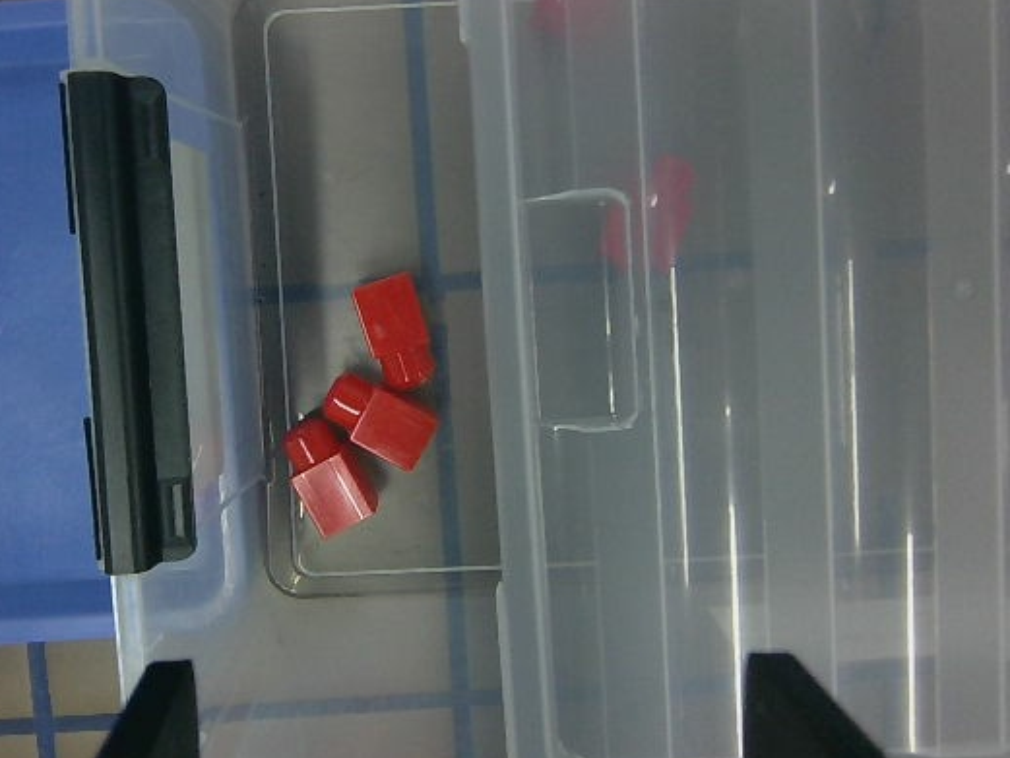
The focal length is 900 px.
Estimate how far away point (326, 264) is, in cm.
47.8
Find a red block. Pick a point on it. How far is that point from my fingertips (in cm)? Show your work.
Where the fingertips would meet: pixel (464, 674), depth ≈ 16.0 cm
Red block: pixel (382, 421), depth ≈ 45.7 cm
Ahead = object depth - fingertip depth = 45.7 - 16.0 = 29.7 cm
Right of the fingertips ≈ -2.0 cm
Down from the fingertips ≈ -2.1 cm
Straight-line distance = sqrt(ahead^2 + right^2 + down^2) = sqrt(29.7^2 + (-2.0)^2 + (-2.1)^2) = 29.8 cm
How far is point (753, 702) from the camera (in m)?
0.142
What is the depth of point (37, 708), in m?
0.500
